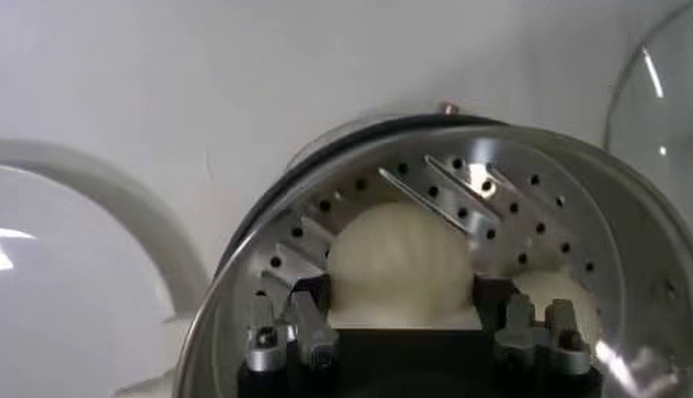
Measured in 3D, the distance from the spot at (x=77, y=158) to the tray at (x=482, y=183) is 0.33 meters.
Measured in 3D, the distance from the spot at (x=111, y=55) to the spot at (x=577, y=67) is 0.41 meters.
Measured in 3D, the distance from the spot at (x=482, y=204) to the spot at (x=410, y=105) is 0.15 meters.
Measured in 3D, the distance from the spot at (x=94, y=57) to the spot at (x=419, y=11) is 0.27 meters.
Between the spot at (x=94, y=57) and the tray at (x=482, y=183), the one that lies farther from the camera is the spot at (x=94, y=57).
